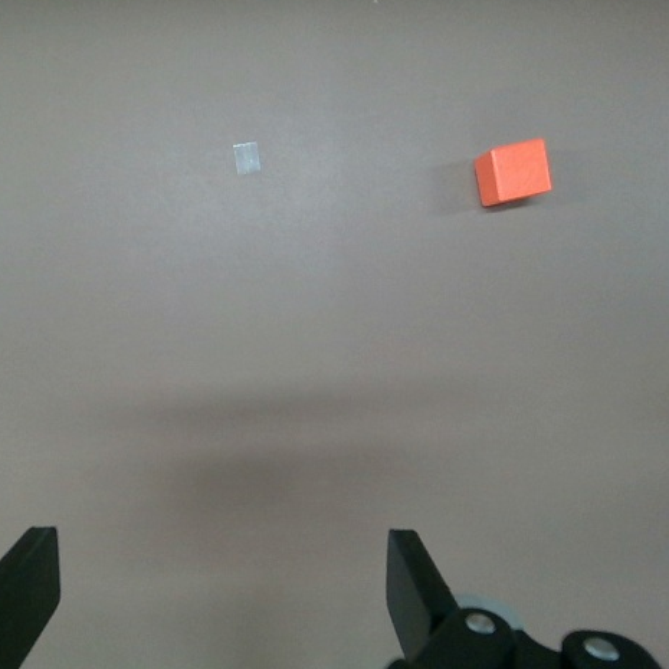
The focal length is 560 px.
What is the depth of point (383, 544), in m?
0.60
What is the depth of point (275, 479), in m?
0.60
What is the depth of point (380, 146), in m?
0.56
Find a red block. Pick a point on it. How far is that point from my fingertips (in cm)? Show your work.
Where the fingertips would meet: at (225, 540), depth ≈ 16.4 cm
Red block: at (512, 171), depth ≈ 51.8 cm
Ahead = object depth - fingertip depth = 51.8 - 16.4 = 35.4 cm
Right of the fingertips ≈ 24.6 cm
Down from the fingertips ≈ -21.0 cm
Distance = sqrt(ahead^2 + right^2 + down^2) = sqrt(35.4^2 + 24.6^2 + (-21.0)^2) = 48.0 cm
